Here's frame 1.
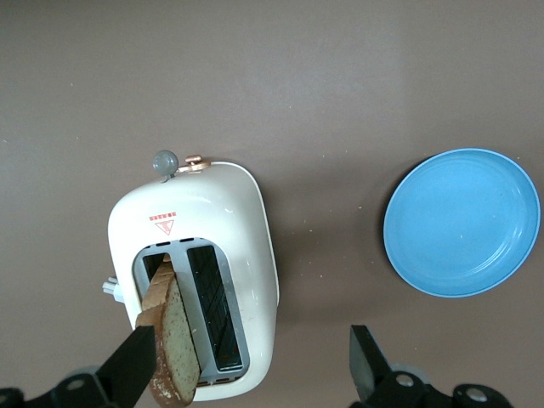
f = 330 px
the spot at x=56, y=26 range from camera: 16 inches
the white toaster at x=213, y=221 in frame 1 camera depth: 11 inches
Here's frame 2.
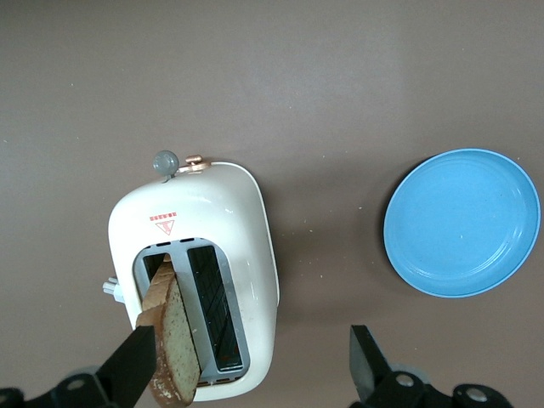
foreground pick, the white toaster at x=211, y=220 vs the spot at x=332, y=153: The white toaster at x=211, y=220
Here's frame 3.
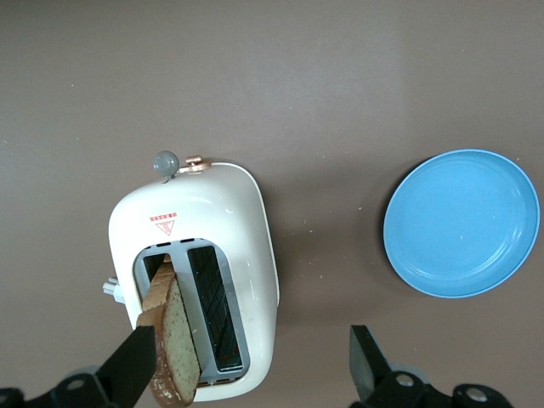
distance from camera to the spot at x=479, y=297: 18 inches
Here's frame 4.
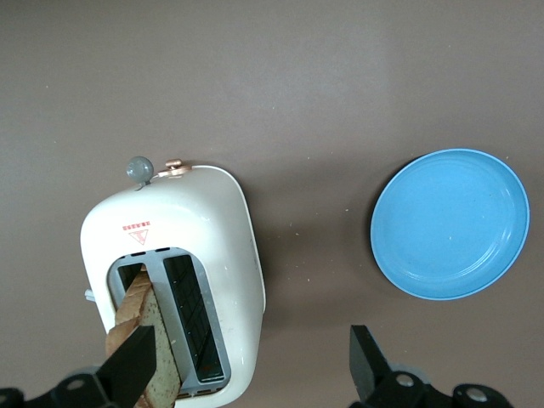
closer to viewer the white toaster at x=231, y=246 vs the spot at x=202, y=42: The white toaster at x=231, y=246
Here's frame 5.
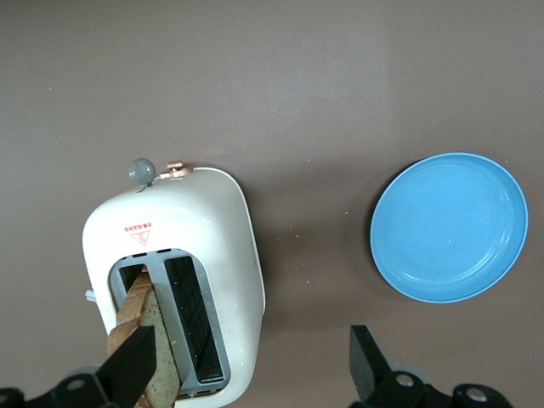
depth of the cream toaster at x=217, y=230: 11 inches
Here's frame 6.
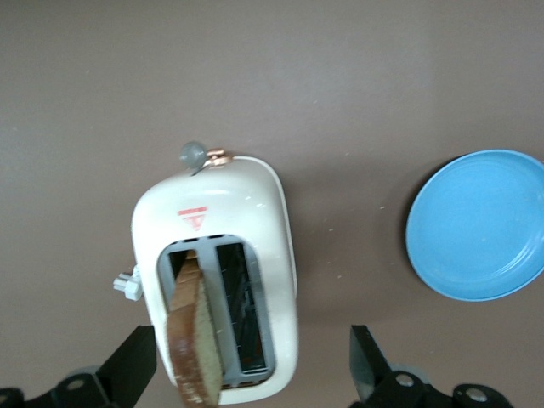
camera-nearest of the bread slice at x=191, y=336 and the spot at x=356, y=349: The spot at x=356, y=349
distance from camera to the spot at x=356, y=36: 15 inches
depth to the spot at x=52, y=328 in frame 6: 19 inches
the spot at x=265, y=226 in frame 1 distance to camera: 16 inches
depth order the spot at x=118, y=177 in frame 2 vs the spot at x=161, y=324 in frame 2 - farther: The spot at x=118, y=177 in frame 2
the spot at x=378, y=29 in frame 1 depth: 16 inches
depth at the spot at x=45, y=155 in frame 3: 17 inches
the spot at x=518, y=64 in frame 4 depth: 15 inches
